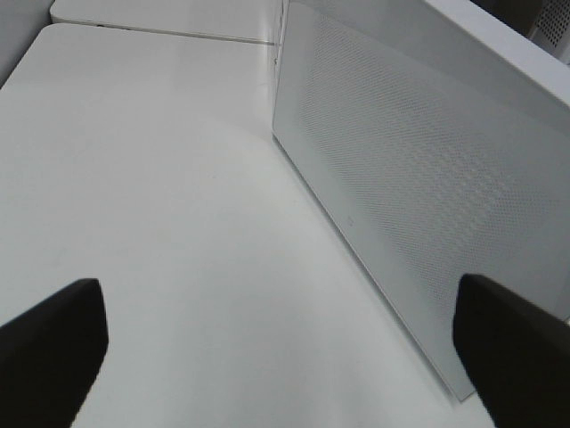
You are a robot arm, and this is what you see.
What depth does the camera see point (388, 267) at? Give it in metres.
It's 0.391 m away.
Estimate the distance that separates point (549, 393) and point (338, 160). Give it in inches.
They're about 13.4 in apart.
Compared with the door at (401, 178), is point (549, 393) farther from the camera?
Nope.
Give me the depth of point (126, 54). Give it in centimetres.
Roughly 62.6 cm.
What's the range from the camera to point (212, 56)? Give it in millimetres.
649 mm from the camera.
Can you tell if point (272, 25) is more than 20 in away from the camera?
Yep.
